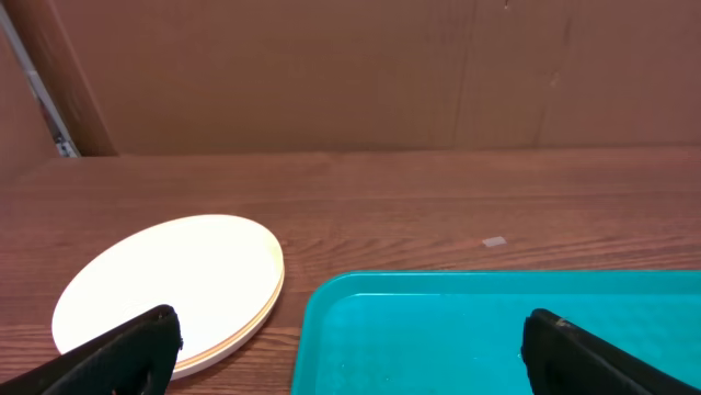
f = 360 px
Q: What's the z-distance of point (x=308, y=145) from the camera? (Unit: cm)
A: ~62.9 cm
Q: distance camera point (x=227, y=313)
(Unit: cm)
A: ~30.8 cm
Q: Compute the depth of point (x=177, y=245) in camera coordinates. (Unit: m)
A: ~0.381 m
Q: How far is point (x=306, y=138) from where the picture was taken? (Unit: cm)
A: ~62.1 cm
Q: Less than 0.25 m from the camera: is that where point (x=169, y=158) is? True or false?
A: False
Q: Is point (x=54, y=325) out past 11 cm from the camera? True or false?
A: True
